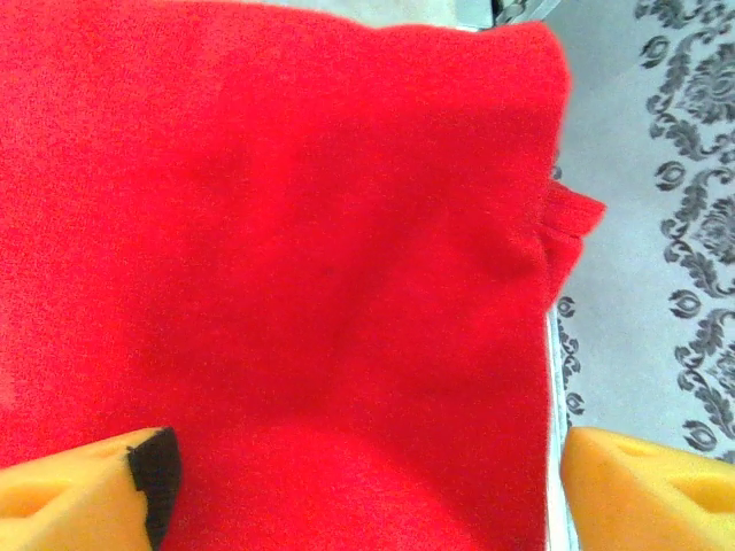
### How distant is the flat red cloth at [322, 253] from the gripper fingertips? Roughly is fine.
6 cm

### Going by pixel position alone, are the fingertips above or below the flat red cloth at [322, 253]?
below

